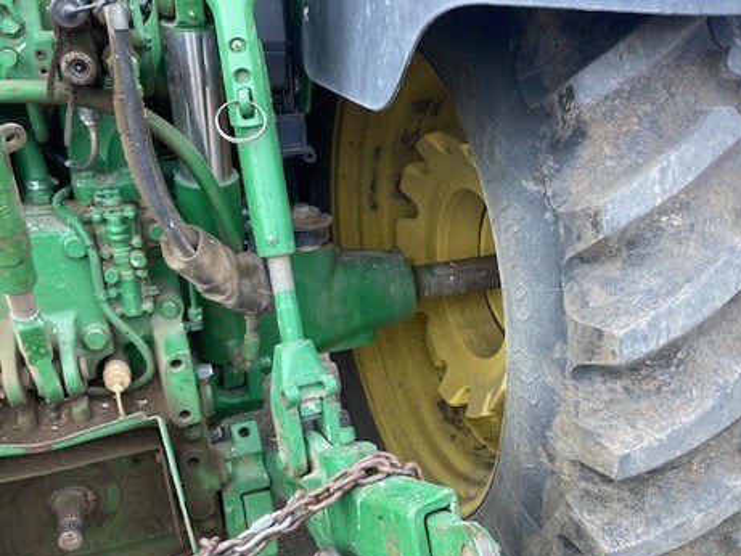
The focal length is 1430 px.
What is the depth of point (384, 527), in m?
2.511
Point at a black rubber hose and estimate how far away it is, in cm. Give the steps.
Position in the image: (143, 145)
Endpoints: (110, 23), (182, 254)
Apparent size = sqrt((182 - 110)^2 + (254 - 23)^2) = 242 px
Real size ≈ 44.0 cm
Distance from the camera = focal length * real size / apparent size = 1430 * 44.0 / 242 = 260.0 cm
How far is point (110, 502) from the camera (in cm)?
308.7
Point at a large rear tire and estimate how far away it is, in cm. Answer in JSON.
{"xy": [643, 318], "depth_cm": 245.6}
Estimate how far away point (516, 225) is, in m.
2.654
